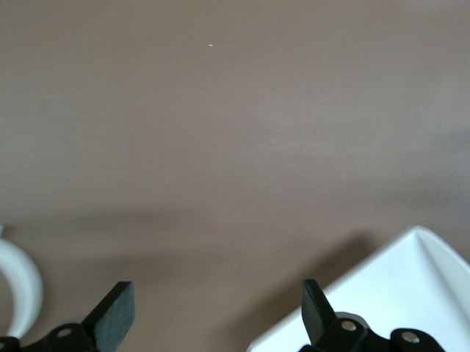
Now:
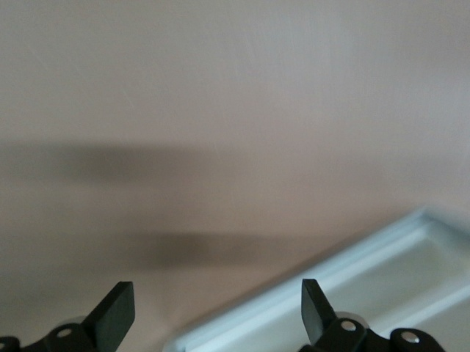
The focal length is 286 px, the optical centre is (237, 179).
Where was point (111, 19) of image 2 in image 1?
[273, 244]
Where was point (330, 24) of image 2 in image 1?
[376, 230]
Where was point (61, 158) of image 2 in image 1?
[245, 315]
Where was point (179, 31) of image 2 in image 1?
[305, 245]
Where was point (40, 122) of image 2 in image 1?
[237, 298]
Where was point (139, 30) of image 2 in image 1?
[286, 247]
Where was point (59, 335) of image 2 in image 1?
on the gripper
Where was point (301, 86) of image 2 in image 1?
[366, 261]
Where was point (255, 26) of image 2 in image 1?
[340, 237]
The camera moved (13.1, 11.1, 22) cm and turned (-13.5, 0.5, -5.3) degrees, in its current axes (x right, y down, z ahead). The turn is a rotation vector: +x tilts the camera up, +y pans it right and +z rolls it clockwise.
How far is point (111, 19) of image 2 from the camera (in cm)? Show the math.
Same point in image 1: (273, 244)
Lens distortion: small
Without the rotation = (273, 244) rotated by (13.5, -0.5, 5.3) degrees = (267, 178)
Shift in y = 178 − 19 = 159 px
Pixels from centre = 178 − 179 = -1 px
Depth = (focal length × move down − pixels from centre × move ahead) / shift = (286 × 11.1 − (-1) × 22) / 159 = (3174.6 − (-22)) / 159 = 3196.6 / 159 = 20.1 cm
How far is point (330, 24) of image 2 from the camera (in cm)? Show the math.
Same point in image 1: (376, 230)
Lens distortion: small
Without the rotation = (376, 230) rotated by (13.5, -0.5, 5.3) degrees = (368, 174)
Shift in y = 174 − 24 = 150 px
Pixels from centre = 174 − 179 = -5 px
Depth = (focal length × move down − pixels from centre × move ahead) / shift = (286 × 11.1 − (-5) × 22) / 150 = (3174.6 − (-110)) / 150 = 3284.6 / 150 = 21.9 cm
